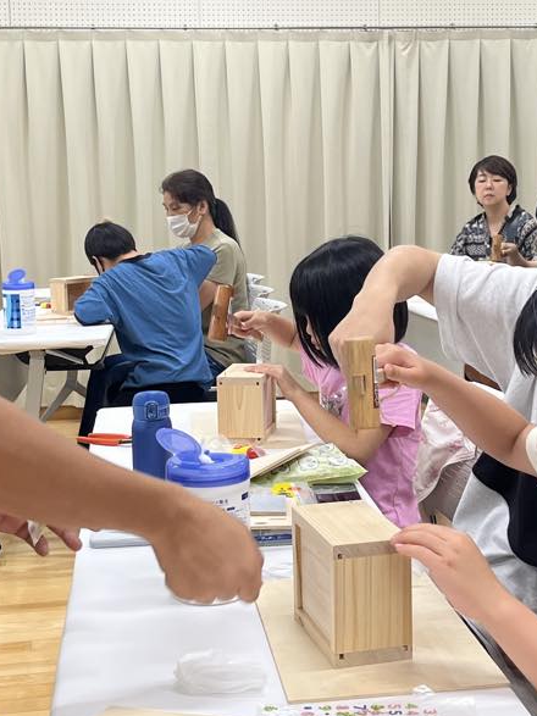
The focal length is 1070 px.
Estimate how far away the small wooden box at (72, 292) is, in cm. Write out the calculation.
Opposite edges: (50, 281), (92, 280)
True size ~ 18.7 cm
Apparent size = sqrt((92 - 50)**2 + (281 - 280)**2) = 42 px
Depth = focal length * true size / apparent size = 1070 * 18.7 / 42 = 476.4 cm
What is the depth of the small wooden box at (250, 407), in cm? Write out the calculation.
Opposite edges: (246, 364), (246, 442)
True size ~ 15.8 cm
Apparent size = 442 - 364 = 78 px
Depth = focal length * true size / apparent size = 1070 * 15.8 / 78 = 216.7 cm
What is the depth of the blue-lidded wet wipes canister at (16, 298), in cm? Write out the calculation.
Opposite edges: (17, 268), (21, 328)
True size ~ 23.9 cm
Apparent size = sqrt((21 - 17)**2 + (328 - 268)**2) = 60 px
Depth = focal length * true size / apparent size = 1070 * 23.9 / 60 = 426.2 cm
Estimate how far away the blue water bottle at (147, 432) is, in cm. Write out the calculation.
Opposite edges: (152, 390), (149, 476)
True size ~ 14.9 cm
Apparent size = sqrt((152 - 149)**2 + (476 - 390)**2) = 86 px
Depth = focal length * true size / apparent size = 1070 * 14.9 / 86 = 185.4 cm
